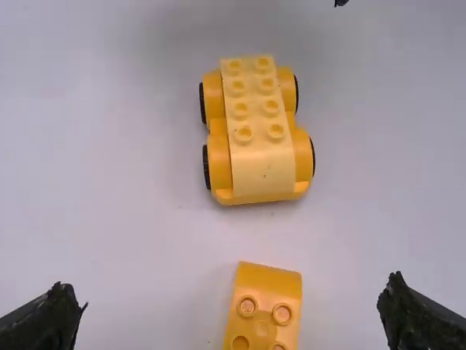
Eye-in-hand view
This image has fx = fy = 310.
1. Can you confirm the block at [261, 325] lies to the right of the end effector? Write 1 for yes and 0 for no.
1
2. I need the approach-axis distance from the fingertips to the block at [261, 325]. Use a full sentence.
The forward distance from the fingertips along the tool axis to the block at [261, 325] is 1.0 in.
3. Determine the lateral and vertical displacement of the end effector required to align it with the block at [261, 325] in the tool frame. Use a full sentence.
In the gripper frame, pointing the fingers straight at the block at [261, 325] calls for a shift of 0.7 in to the right and 1.6 in down.
